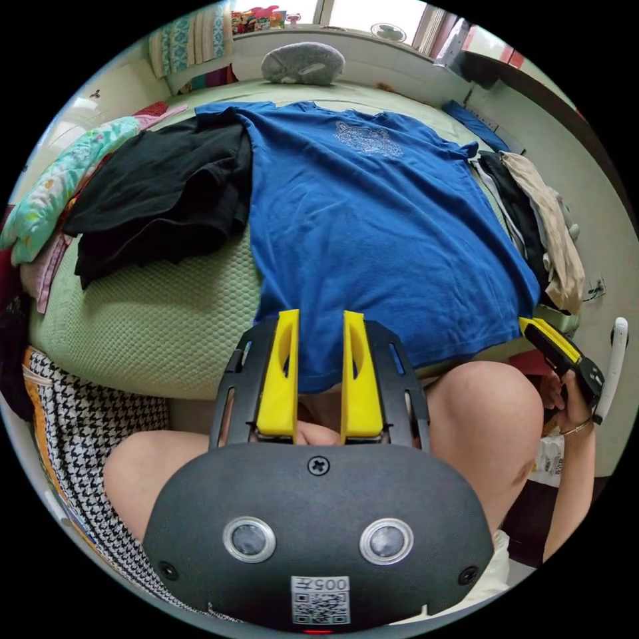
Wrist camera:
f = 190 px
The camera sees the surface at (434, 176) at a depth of 289 millimeters.
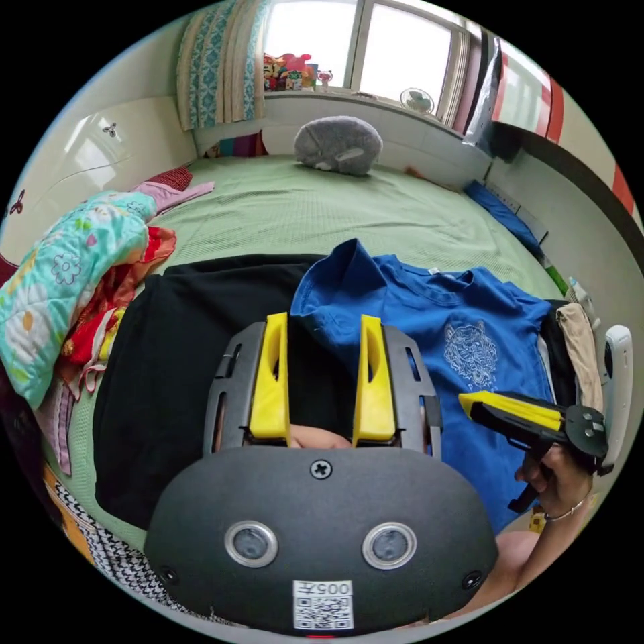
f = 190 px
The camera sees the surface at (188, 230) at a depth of 476 millimeters.
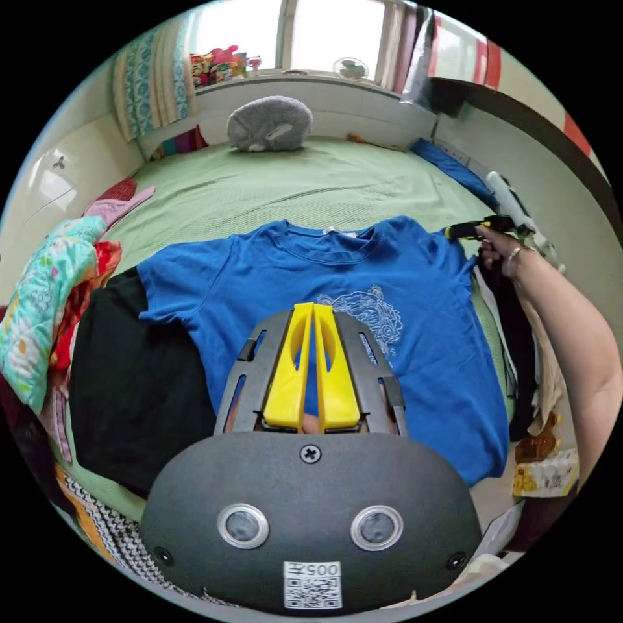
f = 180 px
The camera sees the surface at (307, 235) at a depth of 415 millimeters.
